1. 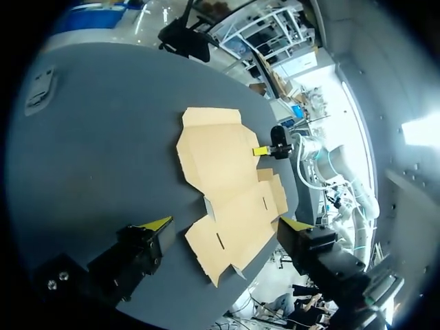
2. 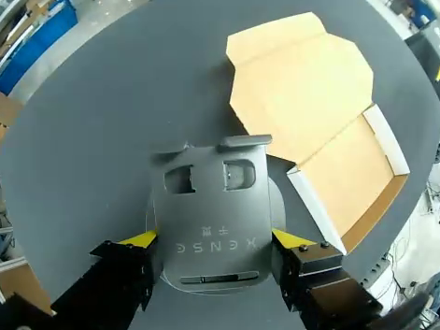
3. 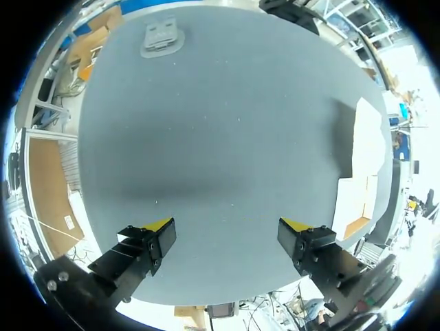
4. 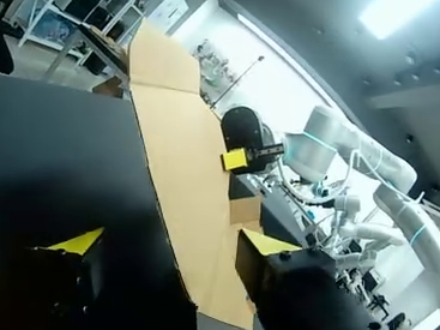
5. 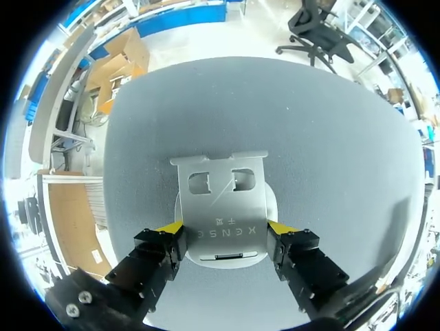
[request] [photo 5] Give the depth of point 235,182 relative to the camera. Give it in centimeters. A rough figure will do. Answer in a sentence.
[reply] Looking through the camera, point 235,182 is about 11 cm away.
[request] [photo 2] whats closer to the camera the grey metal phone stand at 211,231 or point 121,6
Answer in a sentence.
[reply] Of the grey metal phone stand at 211,231 and point 121,6, the shallower in depth is the grey metal phone stand at 211,231.
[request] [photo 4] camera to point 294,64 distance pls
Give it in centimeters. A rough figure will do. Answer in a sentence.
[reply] Along the camera's viewing axis, point 294,64 is 448 cm out.
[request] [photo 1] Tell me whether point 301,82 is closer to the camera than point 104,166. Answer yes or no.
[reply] no
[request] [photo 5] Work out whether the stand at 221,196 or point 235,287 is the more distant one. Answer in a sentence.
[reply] Of the stand at 221,196 and point 235,287, the more distant from the viewpoint is point 235,287.
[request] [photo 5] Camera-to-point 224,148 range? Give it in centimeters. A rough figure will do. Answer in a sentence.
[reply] Point 224,148 appears at a camera distance of 15 cm.
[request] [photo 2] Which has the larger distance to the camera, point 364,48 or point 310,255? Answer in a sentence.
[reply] Depth comparison of point 364,48 and point 310,255: the farther is point 364,48.
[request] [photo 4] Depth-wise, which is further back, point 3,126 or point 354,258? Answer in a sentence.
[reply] Of the two, point 3,126 and point 354,258, the farther is point 354,258.
